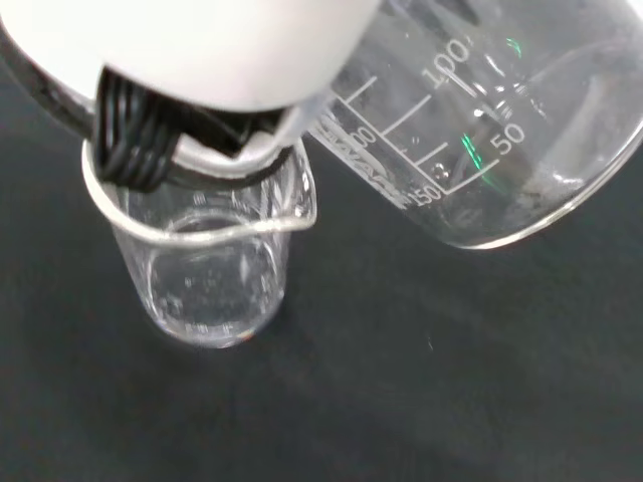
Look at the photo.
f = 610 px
Q1. What is the depth value of the spot at pixel (469,304), in centimetres?
A1. about 29.1 cm

Q2. Not the pixel distance, the real one: how far is the spot at pixel (271,272) from the spot at pixel (287,243), in centimetres?
A2. about 1.7 cm

Q3. So how far away from us is the spot at pixel (271,272) in this picture, in centimetres?
A3. about 28.1 cm

Q4. Determine whether the spot at pixel (593,420) is located at a distance greater than 40 cm from the camera.
A4. nope

Q5. Tell me if the spot at pixel (287,243) is beyond 14 cm from the camera.
A5. yep

Q6. What is the Euclidean distance between the spot at pixel (497,325) and the spot at pixel (469,304), in centimetres?
A6. about 1.6 cm

Q7. The spot at pixel (593,420) and the spot at pixel (266,396): distance, in centimetres?
A7. about 14.3 cm

Q8. Estimate how far from the lens the spot at pixel (327,264) is. Answer in centimetres.
A8. about 29.1 cm

